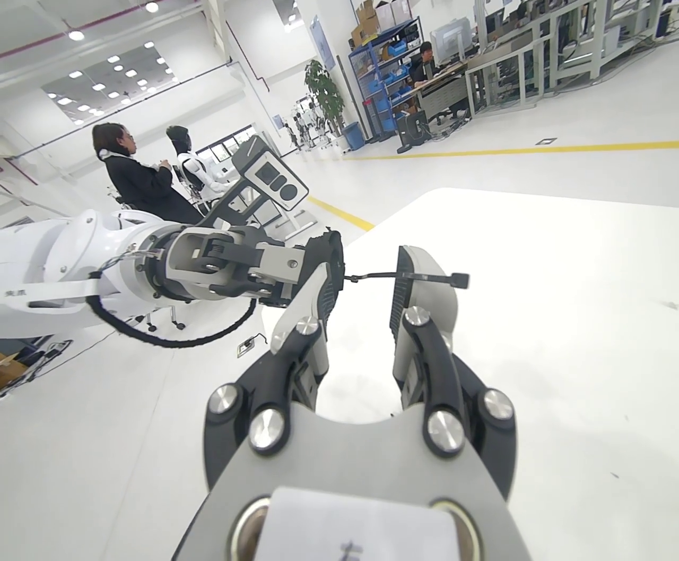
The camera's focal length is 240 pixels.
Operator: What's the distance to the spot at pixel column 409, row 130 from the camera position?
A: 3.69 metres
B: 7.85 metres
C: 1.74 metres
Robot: A
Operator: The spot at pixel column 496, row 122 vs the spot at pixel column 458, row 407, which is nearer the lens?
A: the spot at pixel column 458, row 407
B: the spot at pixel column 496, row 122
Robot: A
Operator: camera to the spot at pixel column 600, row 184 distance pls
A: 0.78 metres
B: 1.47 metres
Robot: B
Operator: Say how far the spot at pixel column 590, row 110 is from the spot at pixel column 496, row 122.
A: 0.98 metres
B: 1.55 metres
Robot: A
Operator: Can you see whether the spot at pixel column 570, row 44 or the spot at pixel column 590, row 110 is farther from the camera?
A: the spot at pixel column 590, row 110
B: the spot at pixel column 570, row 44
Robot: B
